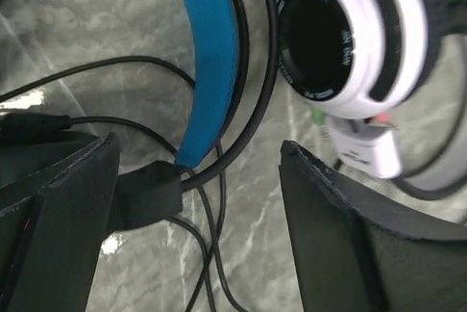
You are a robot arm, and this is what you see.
How much further along its pointing direction must the tool tip go to reach the level of the blue headband @ (210, 7) in inches? Answer in a sentence.
=> The blue headband @ (210, 7) lies ahead of the gripper tips, along the gripper axis, by 3.8 inches.
How far do the fingertips need to slide left or right to match up with the blue headband @ (210, 7) in inches? Answer in a sentence.
=> Measured sideways from the fingers, the position of the blue headband @ (210, 7) is 0.1 inches to the right.
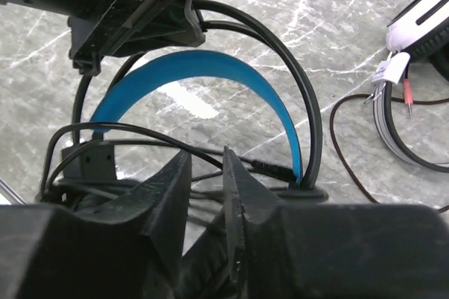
How much further along its pointing direction must the tool tip go to reach the level of the white headphones @ (423, 13) in inches? Answer in a sentence.
=> The white headphones @ (423, 13) lie ahead of the gripper tips, along the gripper axis, by 8.0 inches.
How far do the fingertips need to slide left or right to match up with the blue headband @ (196, 65) in inches? Answer in a sentence.
=> Measured sideways from the fingers, the position of the blue headband @ (196, 65) is 0.4 inches to the left.
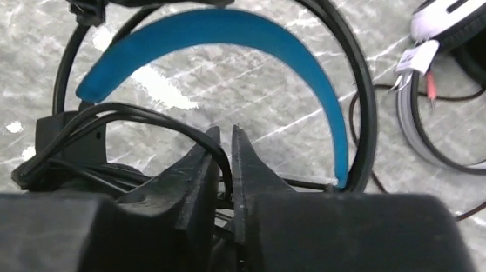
How much further along its pointing direction must the tool tip go to reach the level of the white headphones @ (466, 9) in inches? Answer in a sentence.
=> The white headphones @ (466, 9) lie ahead of the gripper tips, along the gripper axis, by 7.7 inches.
How far do the fingertips need to slide left or right to match up with the white headphones @ (466, 9) in inches? Answer in a sentence.
=> Measured sideways from the fingers, the position of the white headphones @ (466, 9) is 9.0 inches to the right.
